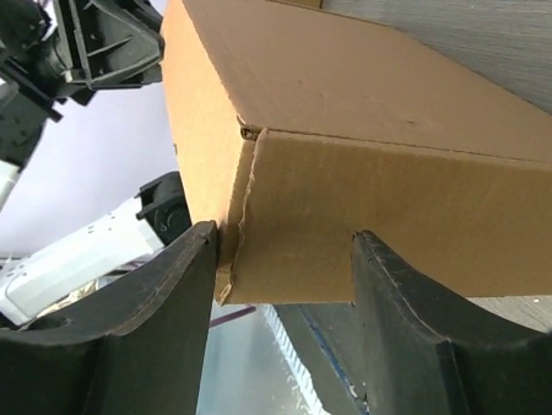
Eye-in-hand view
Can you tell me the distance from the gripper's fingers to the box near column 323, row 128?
Roughly 3.5 cm
